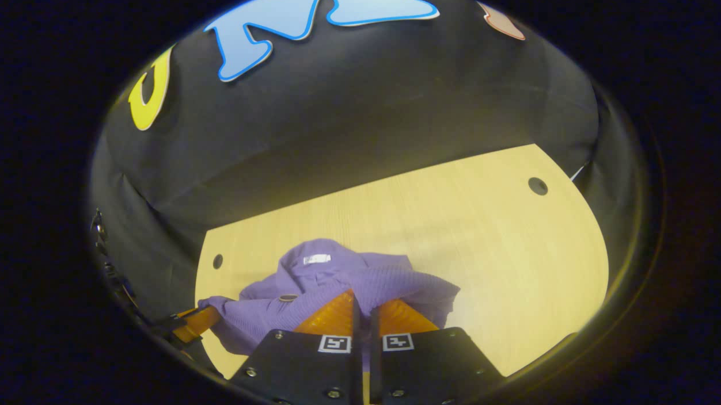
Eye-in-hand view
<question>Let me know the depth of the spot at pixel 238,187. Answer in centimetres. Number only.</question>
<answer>38.9</answer>
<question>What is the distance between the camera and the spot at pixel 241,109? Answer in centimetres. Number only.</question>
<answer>24.6</answer>
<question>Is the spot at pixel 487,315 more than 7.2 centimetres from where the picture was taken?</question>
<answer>yes</answer>
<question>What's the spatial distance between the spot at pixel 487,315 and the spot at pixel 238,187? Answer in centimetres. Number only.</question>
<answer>59.0</answer>
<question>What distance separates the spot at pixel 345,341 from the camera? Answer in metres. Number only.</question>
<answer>0.060</answer>
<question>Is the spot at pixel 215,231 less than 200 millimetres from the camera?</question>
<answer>no</answer>
